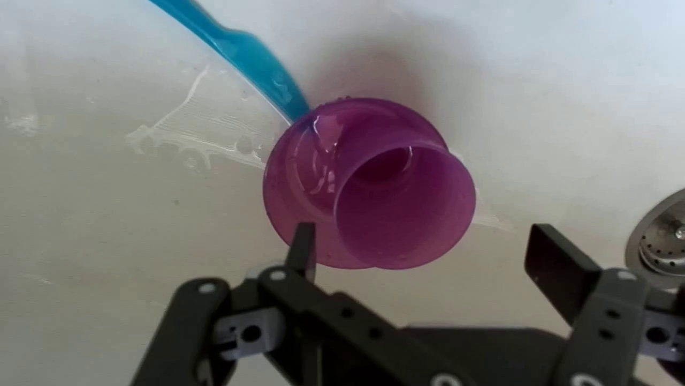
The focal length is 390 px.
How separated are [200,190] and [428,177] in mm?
167

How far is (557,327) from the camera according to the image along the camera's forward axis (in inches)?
14.76

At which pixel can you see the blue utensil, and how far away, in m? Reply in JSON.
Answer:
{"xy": [252, 58], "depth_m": 0.250}

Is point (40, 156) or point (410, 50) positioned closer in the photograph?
point (410, 50)

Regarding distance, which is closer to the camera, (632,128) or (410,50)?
(410,50)

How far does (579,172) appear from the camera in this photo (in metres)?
0.297

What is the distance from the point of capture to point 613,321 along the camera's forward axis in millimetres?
88

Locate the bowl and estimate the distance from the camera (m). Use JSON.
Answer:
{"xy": [288, 204], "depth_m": 0.275}

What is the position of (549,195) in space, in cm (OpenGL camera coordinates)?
(15.9, -0.1, -30.6)

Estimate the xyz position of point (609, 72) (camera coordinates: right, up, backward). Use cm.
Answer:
(17.6, 8.1, -26.2)

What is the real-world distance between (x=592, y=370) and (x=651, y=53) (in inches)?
10.67

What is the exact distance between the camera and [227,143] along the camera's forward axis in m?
0.277

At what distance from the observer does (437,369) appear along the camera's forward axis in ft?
0.236

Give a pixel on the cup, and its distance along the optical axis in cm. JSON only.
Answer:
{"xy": [405, 214], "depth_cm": 26.9}

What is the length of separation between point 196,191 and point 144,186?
37 millimetres

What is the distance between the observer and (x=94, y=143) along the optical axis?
0.273 metres

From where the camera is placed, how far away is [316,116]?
0.857 feet

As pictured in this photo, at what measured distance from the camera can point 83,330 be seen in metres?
0.355

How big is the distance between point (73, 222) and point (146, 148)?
91mm
